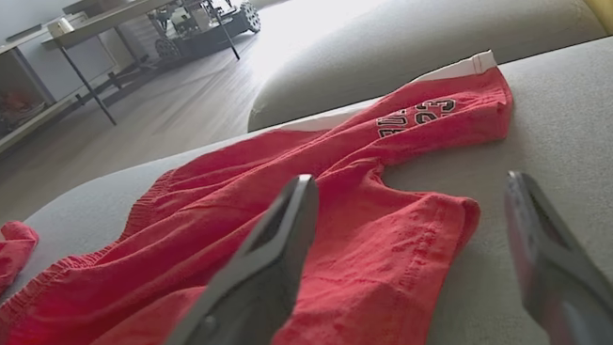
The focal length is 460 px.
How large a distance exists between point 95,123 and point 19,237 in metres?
2.067

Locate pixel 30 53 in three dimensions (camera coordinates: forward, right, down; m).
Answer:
(2.315, -1.234, -0.549)

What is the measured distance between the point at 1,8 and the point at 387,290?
9.474 ft

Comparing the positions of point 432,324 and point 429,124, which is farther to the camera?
point 429,124

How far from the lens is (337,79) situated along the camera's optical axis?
2.245 feet

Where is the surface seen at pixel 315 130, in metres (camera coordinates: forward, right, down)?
(0.408, 0.009, -0.036)

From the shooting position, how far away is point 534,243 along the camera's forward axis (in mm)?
82

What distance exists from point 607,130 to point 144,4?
237.1cm

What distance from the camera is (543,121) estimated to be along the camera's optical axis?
0.305 metres

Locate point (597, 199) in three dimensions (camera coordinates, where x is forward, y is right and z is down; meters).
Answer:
(0.230, 0.155, 0.017)

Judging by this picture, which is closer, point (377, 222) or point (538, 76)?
point (377, 222)

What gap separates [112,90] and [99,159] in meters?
1.100

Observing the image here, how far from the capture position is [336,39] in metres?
0.783

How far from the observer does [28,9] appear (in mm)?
2621

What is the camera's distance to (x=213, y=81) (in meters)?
2.208

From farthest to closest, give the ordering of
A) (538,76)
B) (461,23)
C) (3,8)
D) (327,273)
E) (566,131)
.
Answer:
(3,8) > (461,23) > (538,76) > (566,131) > (327,273)

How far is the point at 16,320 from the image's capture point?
1.037 ft

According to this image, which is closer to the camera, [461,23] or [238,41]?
[461,23]

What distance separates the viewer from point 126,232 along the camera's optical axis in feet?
1.192

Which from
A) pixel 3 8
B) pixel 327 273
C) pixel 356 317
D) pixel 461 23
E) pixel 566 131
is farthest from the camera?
pixel 3 8

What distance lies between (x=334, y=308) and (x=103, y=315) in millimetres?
159

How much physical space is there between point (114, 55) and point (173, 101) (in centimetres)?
83.2

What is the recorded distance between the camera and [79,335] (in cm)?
30.9
